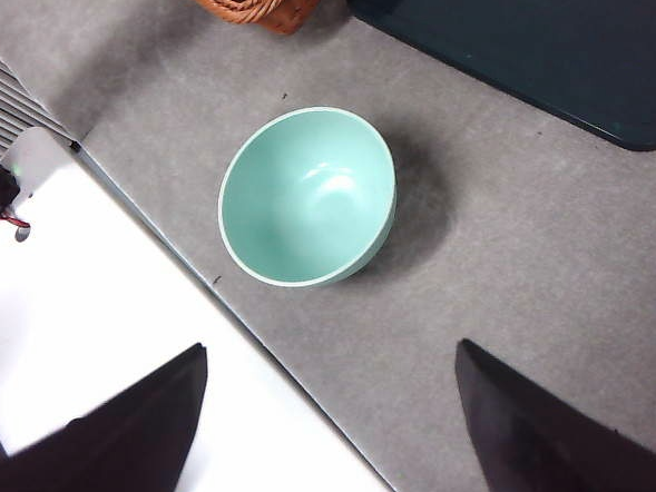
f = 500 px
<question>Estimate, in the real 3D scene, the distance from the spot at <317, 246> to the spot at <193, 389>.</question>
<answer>approx 0.249 metres</answer>
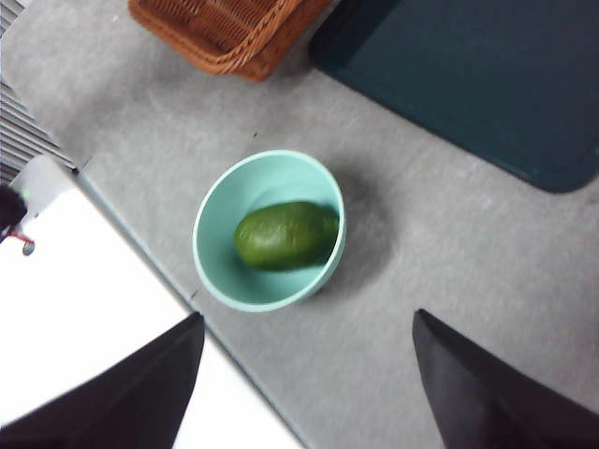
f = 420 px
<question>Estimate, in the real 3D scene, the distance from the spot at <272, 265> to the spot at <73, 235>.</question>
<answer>approx 0.263 metres</answer>
